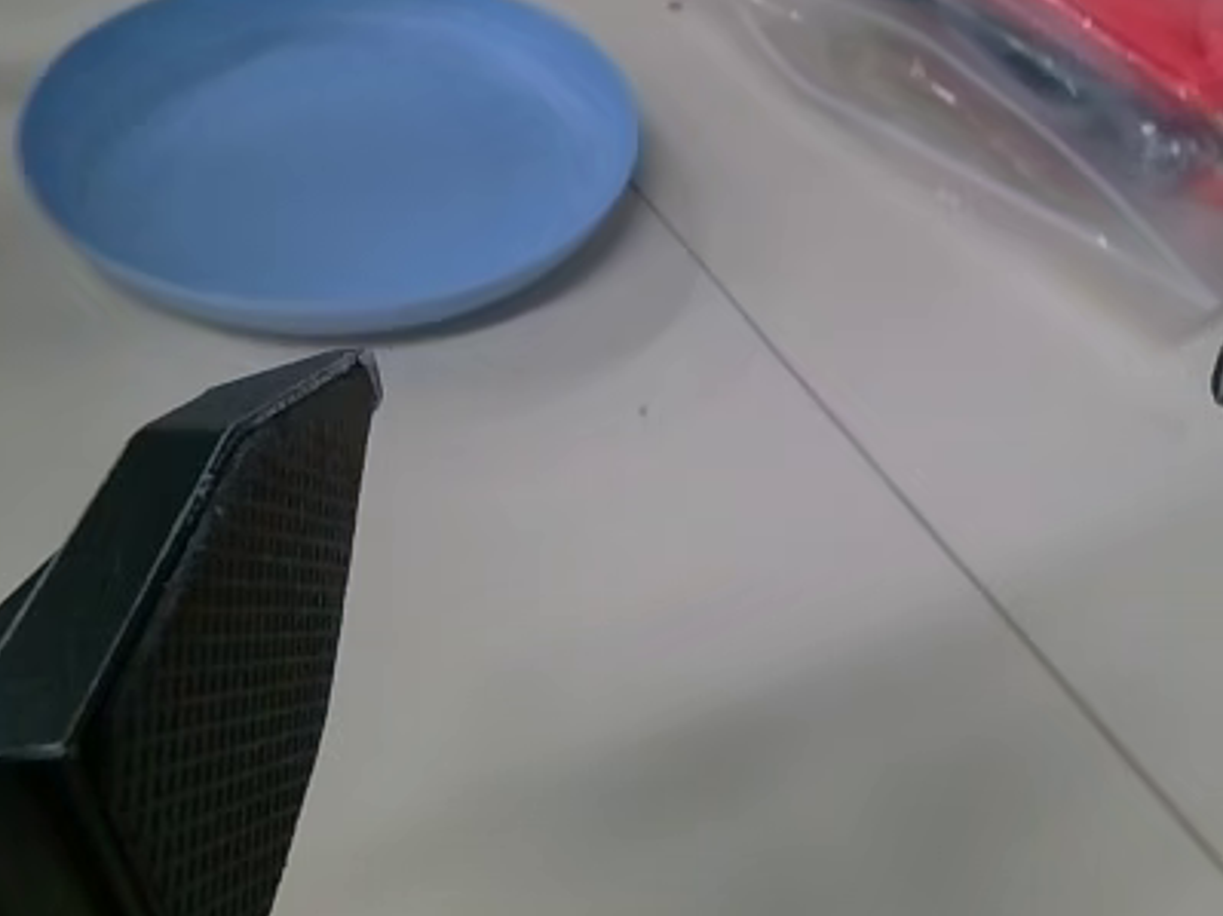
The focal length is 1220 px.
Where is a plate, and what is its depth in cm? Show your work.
Position in the image: (286, 151)
Edges: (19, 151), (636, 151)
Apparent size = 636 - 19 = 617 px
Physical size ≈ 18.9 cm
Distance from the camera = focal length · physical size / apparent size = 1220 · 18.9 / 617 = 37.4 cm
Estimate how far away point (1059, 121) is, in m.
0.41
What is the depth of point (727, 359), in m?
0.35
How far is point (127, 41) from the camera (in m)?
0.42
